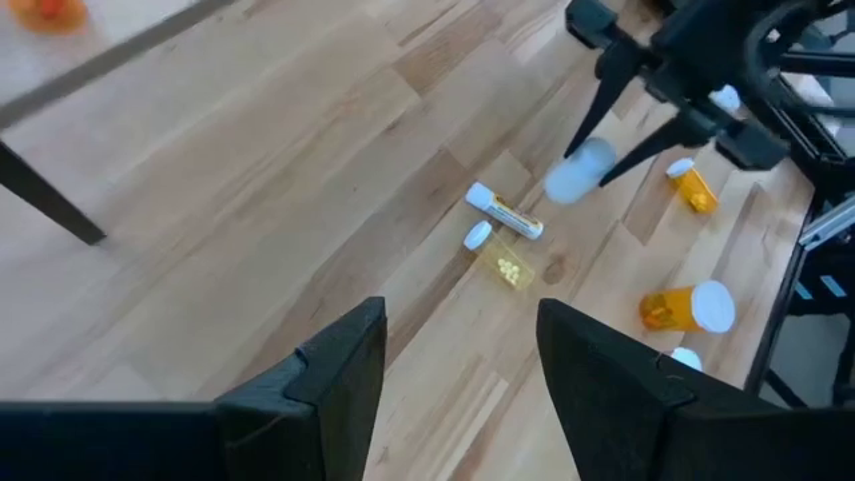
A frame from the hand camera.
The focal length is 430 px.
The white bottle at (580, 171) — how long is it? -> about 0.069 m
Is the breadth of the white bottle at (580, 171) smaller than 0.017 m? Return a boolean. -> false
How much distance separates the camera from the white cap at (714, 309)? -> about 0.372 m
